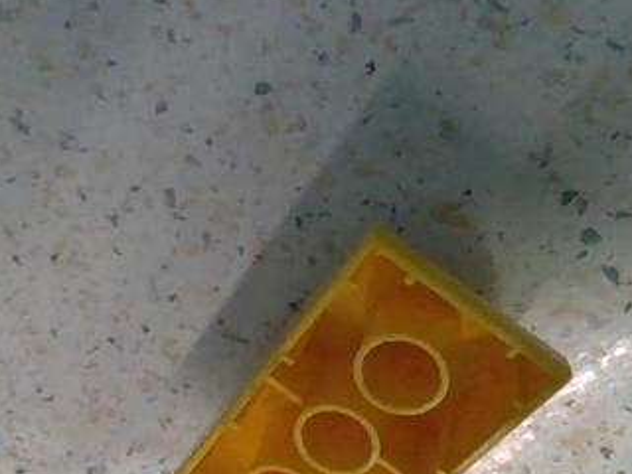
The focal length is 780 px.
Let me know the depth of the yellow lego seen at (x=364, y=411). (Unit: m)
Looks like 0.115 m.

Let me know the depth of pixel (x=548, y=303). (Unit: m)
Looks like 0.123 m.

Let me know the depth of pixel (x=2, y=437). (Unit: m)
Looks like 0.166 m.

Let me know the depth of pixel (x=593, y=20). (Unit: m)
Looks like 0.107 m.

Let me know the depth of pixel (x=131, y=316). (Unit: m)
Looks like 0.144 m.

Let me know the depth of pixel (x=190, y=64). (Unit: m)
Looks like 0.122 m.

